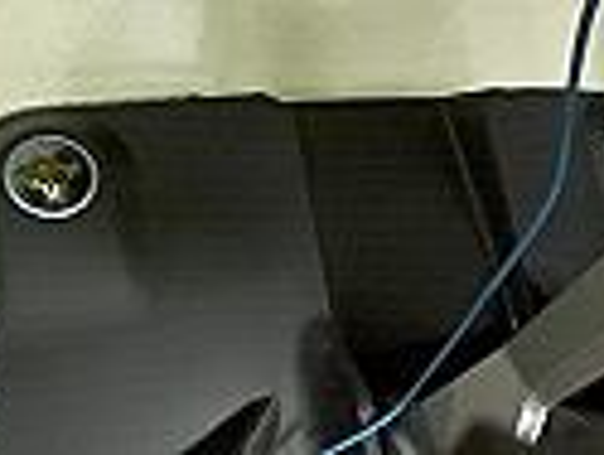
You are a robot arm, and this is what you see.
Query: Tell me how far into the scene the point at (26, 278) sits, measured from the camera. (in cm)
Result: Its depth is about 30.0 cm.
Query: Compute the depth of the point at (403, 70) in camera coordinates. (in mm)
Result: 732 mm, roughly.
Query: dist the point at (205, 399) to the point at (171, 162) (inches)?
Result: They're about 6.8 in apart.
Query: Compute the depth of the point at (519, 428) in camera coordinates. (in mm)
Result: 210 mm or so.
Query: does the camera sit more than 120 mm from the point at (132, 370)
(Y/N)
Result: Y.
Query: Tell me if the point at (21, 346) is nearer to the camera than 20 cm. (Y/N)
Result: N.
